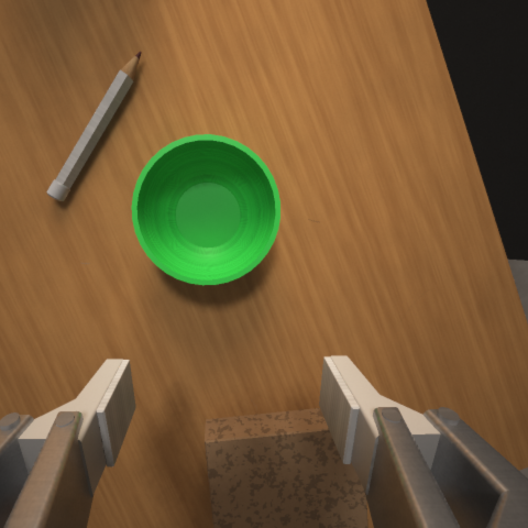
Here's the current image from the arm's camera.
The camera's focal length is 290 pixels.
> L/R offset to the box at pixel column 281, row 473 from the tips? Use a full sentence.
For the fingers to line up with the box, the hand should shift 0.036m to the right.
> Forward distance along the approach axis, fingertips to the bowl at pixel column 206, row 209? Use a full sentence.
Along the tool axis, the bowl sits beyond the tool tip by 0.096m.
> To center the pencil on the gripper's axis, what sideways and vertical motion is required? Use a full sentence.
To point right at the pencil, I need to shift 0.080m to the left and 0.101m up.
> Side of the bowl with respect to the end effector: left or right? Use a full sentence.
To reach the bowl, the hand has to go left.
> State whether pixel column 268, row 101 appears left or right of the gripper. Use a full sentence.
The side of the gripper that pixel column 268, row 101 is on is the right.
> To get the tool pointing straight at pixel column 394, row 215, which way do I go and by how much? Use a full sentence.
Getting the TCP in line with pixel column 394, row 215 takes 0.113m to the right and 0.050m up.
> How far apart sideways are the gripper tips and pixel column 211, row 359, and in what direction? Use a full sentence.
The off-center distance of pixel column 211, row 359 from the gripper centerline is 0.009m to the left.
> How far is it, along the gripper's heading, from the fingertips to the box? Use a full sentence.
The box lies ahead of the gripper tips, along the gripper axis, by 0.043m.
